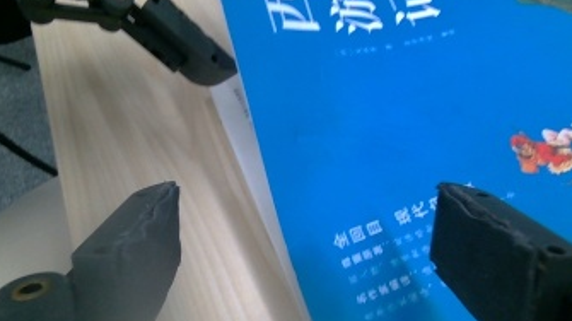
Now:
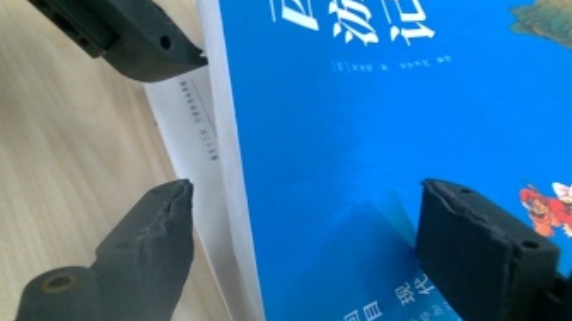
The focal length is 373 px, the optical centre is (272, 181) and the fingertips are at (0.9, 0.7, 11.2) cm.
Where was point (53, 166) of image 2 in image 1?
[150, 156]
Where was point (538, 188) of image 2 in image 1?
[528, 134]
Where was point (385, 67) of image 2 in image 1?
[389, 47]
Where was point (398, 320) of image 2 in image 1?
[396, 234]
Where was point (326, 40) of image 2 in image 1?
[330, 36]
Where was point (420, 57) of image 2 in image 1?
[425, 34]
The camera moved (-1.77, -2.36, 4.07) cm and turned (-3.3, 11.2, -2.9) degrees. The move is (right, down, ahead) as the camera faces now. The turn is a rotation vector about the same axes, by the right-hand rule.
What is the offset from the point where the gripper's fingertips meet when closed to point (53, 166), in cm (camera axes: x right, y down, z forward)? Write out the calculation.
Match in image 1: (150, 156)
Lens distortion: small
Without the rotation = (150, 156) rotated by (3.3, -11.2, 2.9) degrees = (64, 122)
Shift in y = 122 - 166 = -44 px
Pixels from centre = 122 - 181 = -59 px
Depth = (focal length * move down - pixels from centre * move ahead) / shift = (373 * (-2.36) - (-59) * 4.07) / (-44) = (-880.28 - (-240.13)) / (-44) = -640.15 / (-44) = 14.5 cm
Right of the camera = (x - centre x) * depth / focal length = (53 - 272) * 14.5 / 373 = -8.5 cm
Down from the camera = (y - centre y) * depth / focal length = (166 - 181) * 14.5 / 373 = -0.6 cm
From the fingertips = (right, down, depth) - fingertips = (-8.5, -0.6, 14.5) - (0.9, 0.7, 11.2) = (-9.4, -1.3, 3.3) cm
Would closing now pinch that exact spot? no
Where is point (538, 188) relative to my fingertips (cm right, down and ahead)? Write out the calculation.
Match in image 1: (528, 134)
Lens distortion: small
Without the rotation = (528, 134) rotated by (3.3, -11.2, 2.9) degrees = (436, 128)
Shift in x = 436 - 538 = -102 px
Pixels from centre = 436 - 272 = 164 px
Depth = (focal length * move right - pixels from centre * move ahead) / shift = (373 * (-1.77) - 164 * 4.07) / (-102) = (-660.21 - 667.48) / (-102) = -1327.69 / (-102) = 13.0 cm
Right of the camera = (x - centre x) * depth / focal length = (538 - 272) * 13.0 / 373 = 9.3 cm
Down from the camera = (y - centre y) * depth / focal length = (188 - 181) * 13.0 / 373 = 0.2 cm
From the fingertips = (right, down, depth) - fingertips = (9.3, 0.2, 13.0) - (0.9, 0.7, 11.2) = (8.4, -0.5, 1.8) cm
Would closing now pinch that exact spot? no
